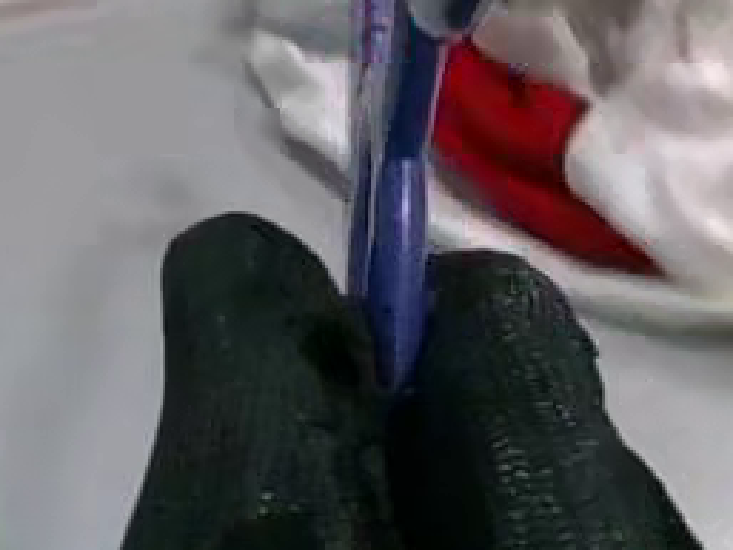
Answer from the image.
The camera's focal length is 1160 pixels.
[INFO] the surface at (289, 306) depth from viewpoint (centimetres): 7.9
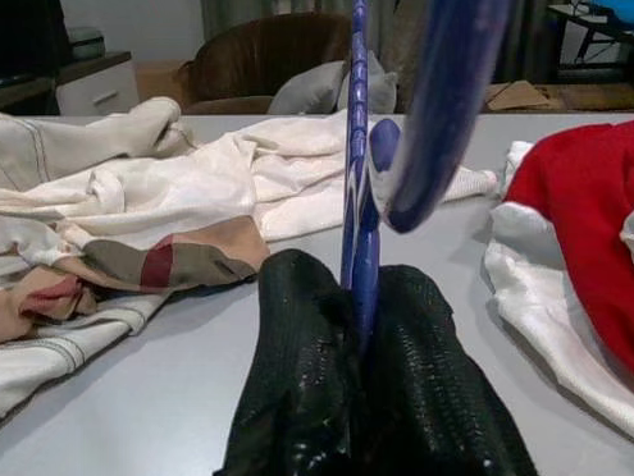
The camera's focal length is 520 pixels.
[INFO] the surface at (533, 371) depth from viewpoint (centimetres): 27.4
